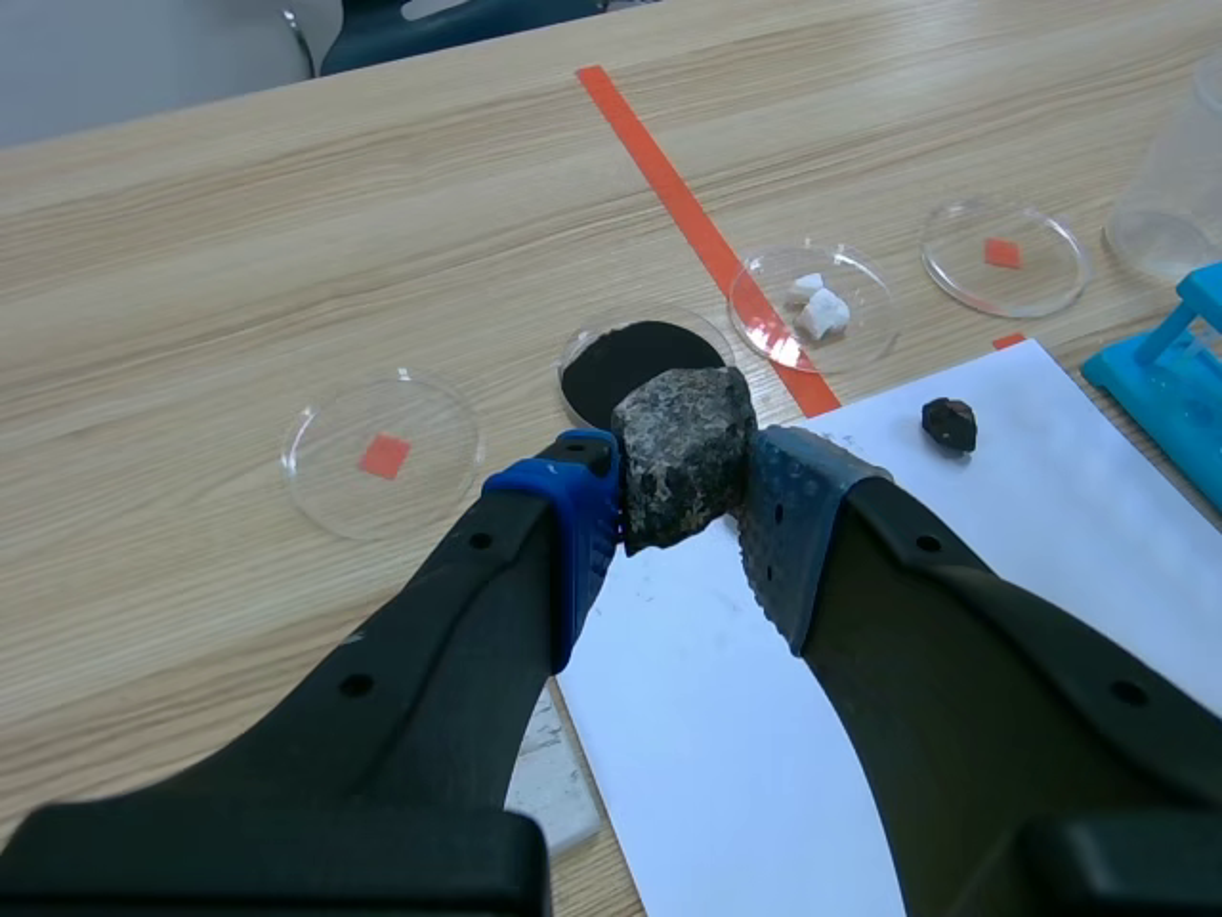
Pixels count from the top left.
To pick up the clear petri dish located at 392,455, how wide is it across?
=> about 0.092 m
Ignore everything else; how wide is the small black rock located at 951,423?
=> about 0.023 m
